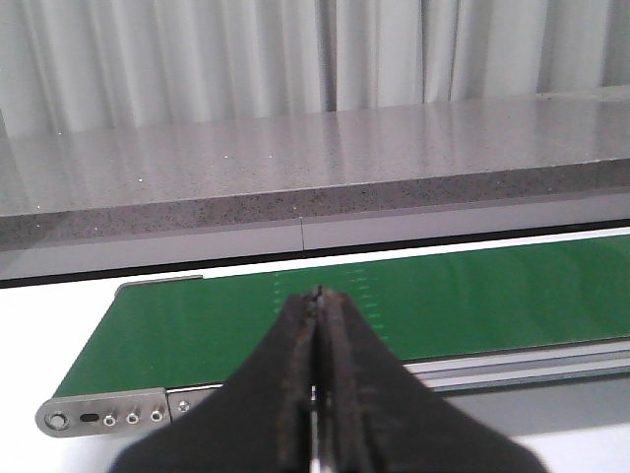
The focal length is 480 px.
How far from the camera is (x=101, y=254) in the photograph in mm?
618

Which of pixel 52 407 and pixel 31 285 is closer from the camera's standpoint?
pixel 52 407

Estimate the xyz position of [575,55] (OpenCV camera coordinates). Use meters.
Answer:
(0.646, -0.395, 1.213)

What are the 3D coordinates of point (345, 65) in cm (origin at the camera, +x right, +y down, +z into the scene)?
(7.0, -35.5, 115.5)

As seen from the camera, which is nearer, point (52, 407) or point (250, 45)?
point (52, 407)

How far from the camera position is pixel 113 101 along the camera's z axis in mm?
1138

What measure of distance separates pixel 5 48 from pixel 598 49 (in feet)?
4.529

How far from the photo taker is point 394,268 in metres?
0.435

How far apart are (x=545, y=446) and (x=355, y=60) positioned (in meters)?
0.988

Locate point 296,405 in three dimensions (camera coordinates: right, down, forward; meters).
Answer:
(-0.003, 0.028, 0.072)

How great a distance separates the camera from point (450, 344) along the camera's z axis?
32.4 cm

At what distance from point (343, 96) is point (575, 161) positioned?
2.184ft

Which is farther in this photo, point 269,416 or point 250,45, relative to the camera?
point 250,45

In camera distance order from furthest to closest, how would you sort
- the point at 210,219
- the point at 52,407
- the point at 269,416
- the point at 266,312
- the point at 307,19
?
the point at 307,19
the point at 210,219
the point at 266,312
the point at 52,407
the point at 269,416

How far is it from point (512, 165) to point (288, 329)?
0.588m

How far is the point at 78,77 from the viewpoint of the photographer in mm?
1107

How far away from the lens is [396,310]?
369 millimetres

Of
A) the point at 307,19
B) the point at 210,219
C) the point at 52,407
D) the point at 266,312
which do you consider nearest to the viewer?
the point at 52,407

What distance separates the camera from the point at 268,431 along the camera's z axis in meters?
0.063

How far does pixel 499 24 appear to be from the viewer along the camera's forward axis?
1.159m

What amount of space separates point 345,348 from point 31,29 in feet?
4.026

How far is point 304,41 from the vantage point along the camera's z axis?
1132 millimetres

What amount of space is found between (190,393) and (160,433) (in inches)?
10.31
